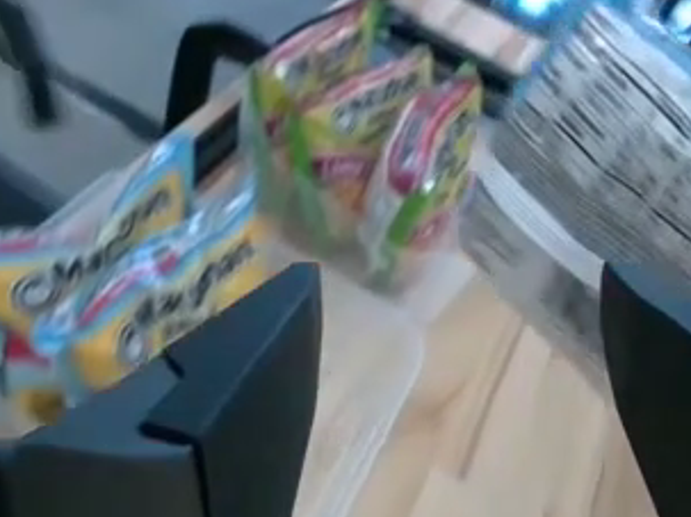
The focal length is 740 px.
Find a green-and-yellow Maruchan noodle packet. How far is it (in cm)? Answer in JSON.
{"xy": [343, 124], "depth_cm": 48.6}
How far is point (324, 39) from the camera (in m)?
0.522
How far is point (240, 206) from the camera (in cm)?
38.5
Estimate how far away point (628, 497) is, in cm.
46.4
